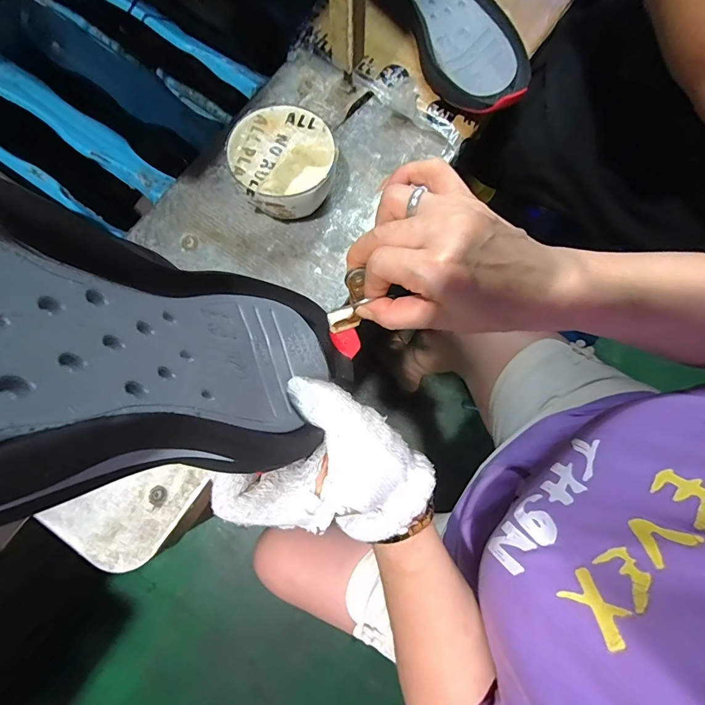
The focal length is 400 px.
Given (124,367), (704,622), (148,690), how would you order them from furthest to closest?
(148,690) → (704,622) → (124,367)

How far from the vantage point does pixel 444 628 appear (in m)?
0.26

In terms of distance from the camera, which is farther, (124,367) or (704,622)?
(704,622)

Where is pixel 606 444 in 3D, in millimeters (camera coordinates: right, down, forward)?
(174, 63, 272)

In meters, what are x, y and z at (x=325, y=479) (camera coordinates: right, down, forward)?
(-0.015, 0.069, 0.217)

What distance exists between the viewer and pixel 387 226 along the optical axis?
0.763ft

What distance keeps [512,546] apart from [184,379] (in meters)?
0.24

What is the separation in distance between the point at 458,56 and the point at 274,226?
11.50 inches

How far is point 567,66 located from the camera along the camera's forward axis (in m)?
0.48

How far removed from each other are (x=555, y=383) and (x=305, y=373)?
37.8 centimetres

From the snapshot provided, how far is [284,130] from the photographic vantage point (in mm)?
393

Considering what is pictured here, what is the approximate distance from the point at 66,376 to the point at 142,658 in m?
1.34

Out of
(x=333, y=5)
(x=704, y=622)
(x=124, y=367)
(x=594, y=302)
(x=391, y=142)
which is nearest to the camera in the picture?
(x=124, y=367)

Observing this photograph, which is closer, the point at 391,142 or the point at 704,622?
the point at 704,622

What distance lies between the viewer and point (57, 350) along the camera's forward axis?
119 mm

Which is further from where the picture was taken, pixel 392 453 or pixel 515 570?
pixel 515 570

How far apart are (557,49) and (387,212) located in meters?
0.46

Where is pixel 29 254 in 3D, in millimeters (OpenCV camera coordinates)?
(-106, -32, 130)

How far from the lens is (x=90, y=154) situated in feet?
1.70

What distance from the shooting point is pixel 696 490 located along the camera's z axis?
0.685ft

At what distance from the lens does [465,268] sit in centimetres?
20.7

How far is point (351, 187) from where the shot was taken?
0.44m

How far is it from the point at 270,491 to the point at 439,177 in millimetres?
203
